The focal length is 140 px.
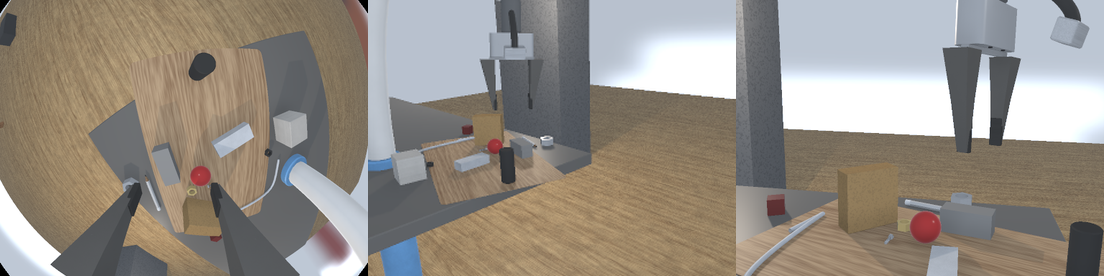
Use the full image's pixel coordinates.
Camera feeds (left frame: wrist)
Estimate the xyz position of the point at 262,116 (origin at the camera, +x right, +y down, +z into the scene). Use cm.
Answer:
(15.9, -4.4, 24.7)

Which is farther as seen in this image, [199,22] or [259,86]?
[199,22]

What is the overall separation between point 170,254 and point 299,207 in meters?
1.76

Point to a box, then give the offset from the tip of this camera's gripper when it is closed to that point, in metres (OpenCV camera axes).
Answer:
[200,217], offset (0.041, 0.099, 0.094)

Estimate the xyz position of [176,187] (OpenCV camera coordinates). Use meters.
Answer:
(-0.015, 0.104, 0.280)

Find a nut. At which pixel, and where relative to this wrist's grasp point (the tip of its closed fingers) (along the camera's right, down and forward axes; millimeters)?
(192, 192), offset (28, 62, 141)

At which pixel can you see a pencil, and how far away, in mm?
(152, 194), 274 mm

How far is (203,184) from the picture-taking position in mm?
236

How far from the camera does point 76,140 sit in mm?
895

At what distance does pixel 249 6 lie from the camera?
0.66m

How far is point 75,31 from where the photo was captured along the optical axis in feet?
2.09

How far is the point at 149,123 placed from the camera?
0.24 metres

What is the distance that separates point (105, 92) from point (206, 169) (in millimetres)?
899

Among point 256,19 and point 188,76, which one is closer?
point 188,76

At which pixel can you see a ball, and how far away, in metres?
[200,176], 0.233 metres

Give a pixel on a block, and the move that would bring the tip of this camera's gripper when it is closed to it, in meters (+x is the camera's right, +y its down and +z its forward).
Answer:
[166, 163], offset (-0.020, -0.011, 0.088)

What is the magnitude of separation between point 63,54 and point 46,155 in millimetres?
990

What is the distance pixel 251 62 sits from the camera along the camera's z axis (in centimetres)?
21.6

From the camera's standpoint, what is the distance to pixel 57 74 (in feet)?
2.38

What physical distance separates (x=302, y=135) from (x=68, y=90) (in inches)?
52.49

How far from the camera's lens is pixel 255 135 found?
0.845ft

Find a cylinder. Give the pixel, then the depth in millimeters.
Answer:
(202, 66), 153 millimeters
